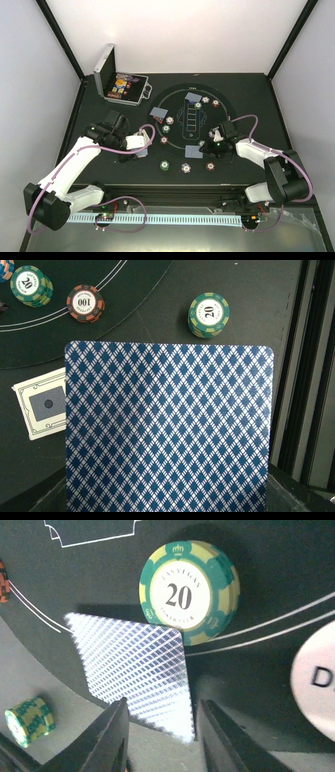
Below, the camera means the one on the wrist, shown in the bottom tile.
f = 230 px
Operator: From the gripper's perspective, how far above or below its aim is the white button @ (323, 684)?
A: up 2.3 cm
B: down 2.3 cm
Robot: A
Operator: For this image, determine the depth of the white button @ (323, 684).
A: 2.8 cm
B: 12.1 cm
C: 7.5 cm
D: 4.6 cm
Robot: C
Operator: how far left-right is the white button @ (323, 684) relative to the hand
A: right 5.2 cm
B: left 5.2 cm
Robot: A
